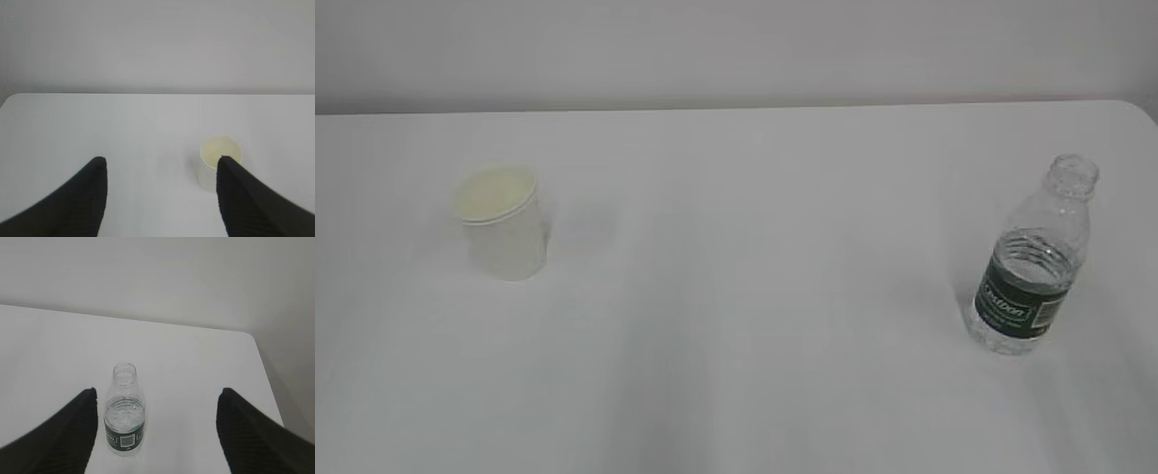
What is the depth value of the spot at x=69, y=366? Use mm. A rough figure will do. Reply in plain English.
Maybe 526 millimeters.
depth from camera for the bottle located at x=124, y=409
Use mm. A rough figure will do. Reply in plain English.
Looks like 320 millimeters.
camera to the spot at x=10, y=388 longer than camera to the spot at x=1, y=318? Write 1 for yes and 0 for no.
0
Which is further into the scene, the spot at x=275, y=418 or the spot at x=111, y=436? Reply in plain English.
The spot at x=275, y=418.
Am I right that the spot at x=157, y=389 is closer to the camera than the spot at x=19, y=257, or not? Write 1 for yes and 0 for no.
1
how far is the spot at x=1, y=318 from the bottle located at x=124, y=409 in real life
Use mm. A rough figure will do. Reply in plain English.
approx 500 millimeters
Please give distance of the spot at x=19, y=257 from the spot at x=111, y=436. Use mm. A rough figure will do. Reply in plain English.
Around 501 millimeters, point to point.
